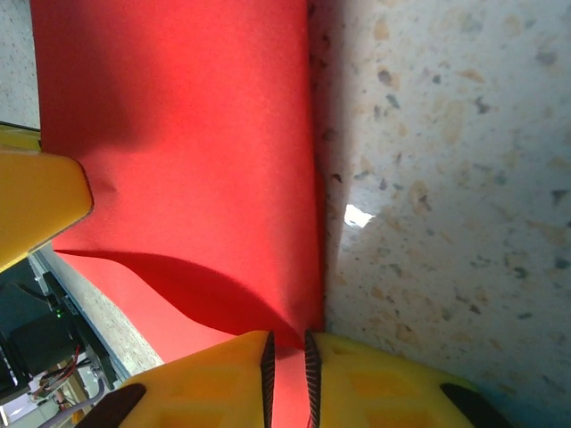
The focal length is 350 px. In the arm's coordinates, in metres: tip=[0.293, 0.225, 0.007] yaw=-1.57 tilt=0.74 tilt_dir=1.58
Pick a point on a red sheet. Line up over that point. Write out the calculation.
Red sheet: at (177, 98)
Spot straight below the gripper: (292, 346)
Gap right in the image ≈ -0.032 m
Gap up in the image ≈ 0.061 m
Image right, in the arm's axes = (cos(yaw), sin(yaw)) = (cos(-1.57), sin(-1.57)) = (0.001, -1.000)
Image up, in the arm's axes = (-sin(yaw), cos(yaw)) = (1.000, 0.001)
Move = gap right × image right + gap up × image up = -0.032 × (0.001, -1.000) + 0.061 × (1.000, 0.001) = (0.061, 0.032) m
Target = tip + move = (0.293, 0.225) + (0.061, 0.032) = (0.354, 0.257) m
Distance to move = √(0.061² + 0.032²) = 0.069 m
Already lined up (within 0.02 m)? 0.069 ≥ 0.02, so no
